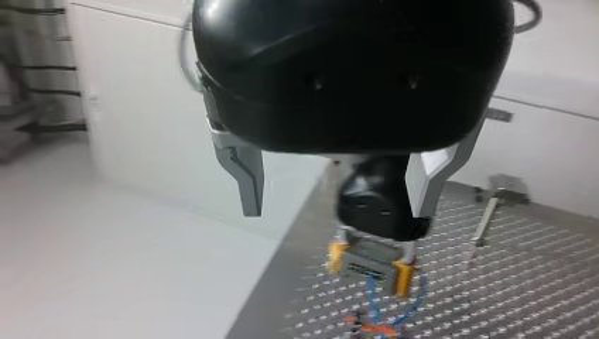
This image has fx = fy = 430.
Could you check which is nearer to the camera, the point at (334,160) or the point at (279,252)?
The point at (279,252).
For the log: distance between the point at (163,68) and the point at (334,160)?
0.87 meters.
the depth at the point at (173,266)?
1.43 meters.
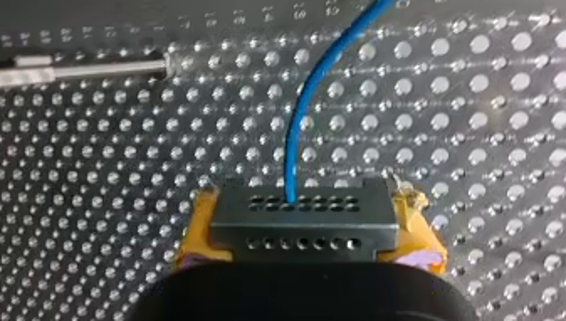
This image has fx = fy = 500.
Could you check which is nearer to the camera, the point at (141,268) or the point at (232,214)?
The point at (232,214).
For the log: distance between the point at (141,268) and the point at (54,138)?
0.12 meters.
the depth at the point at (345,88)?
0.30 meters.
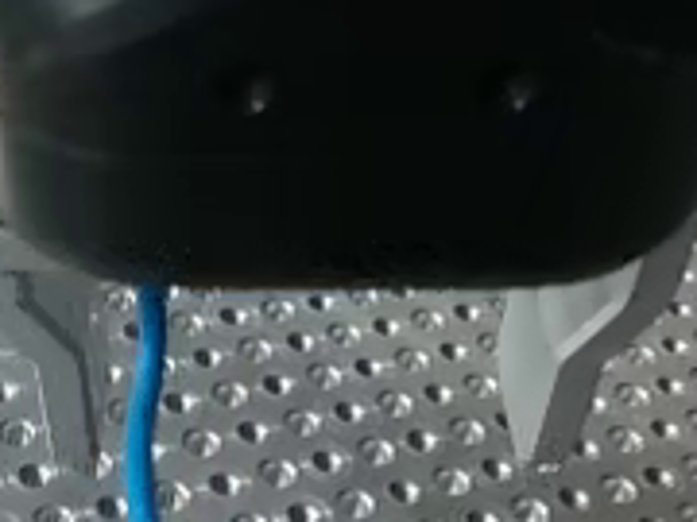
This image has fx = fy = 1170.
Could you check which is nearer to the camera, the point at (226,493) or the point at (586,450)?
The point at (226,493).
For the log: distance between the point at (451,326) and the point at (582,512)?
0.07 meters.
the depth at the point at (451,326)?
0.35 meters.
